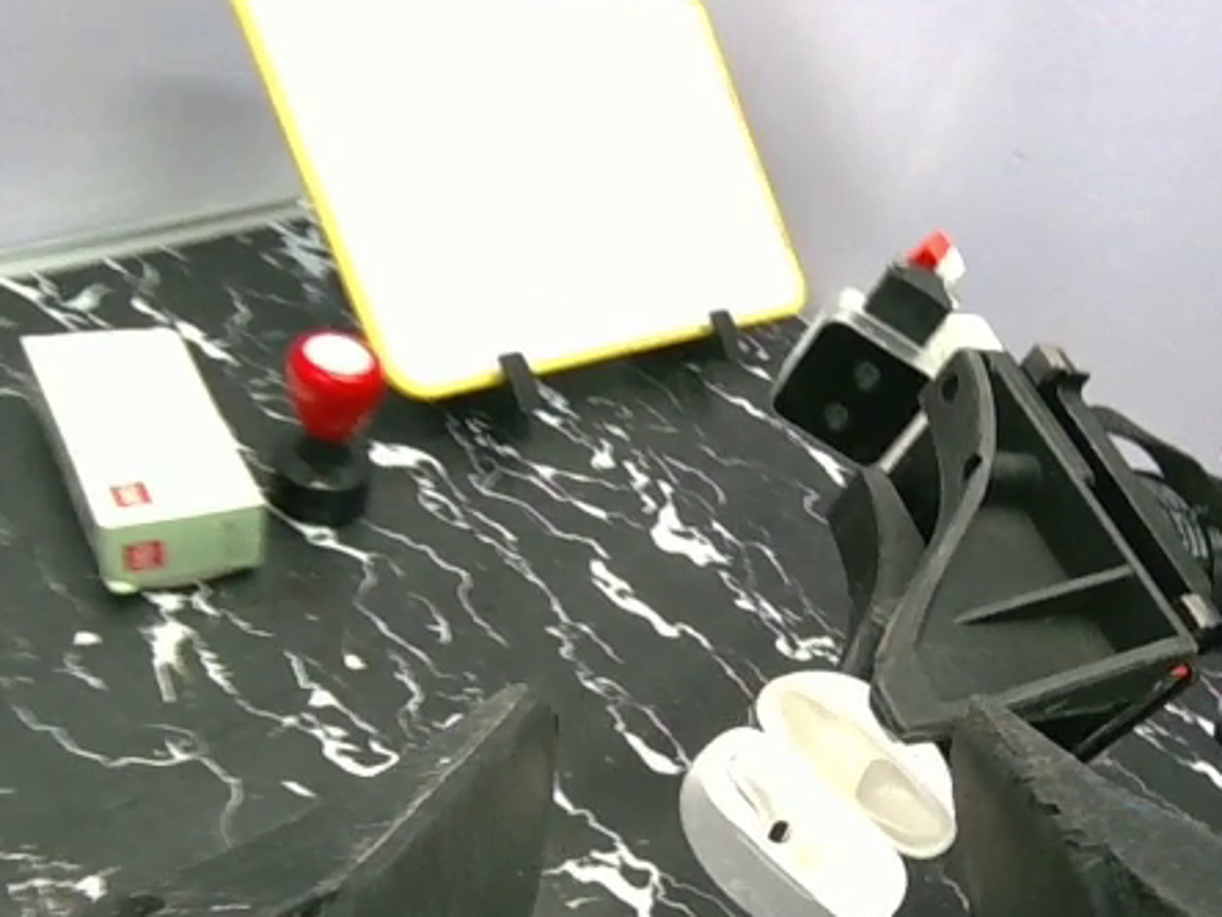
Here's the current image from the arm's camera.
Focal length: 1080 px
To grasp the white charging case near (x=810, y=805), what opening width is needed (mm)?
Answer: 45
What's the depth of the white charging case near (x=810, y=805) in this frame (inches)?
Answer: 8.2
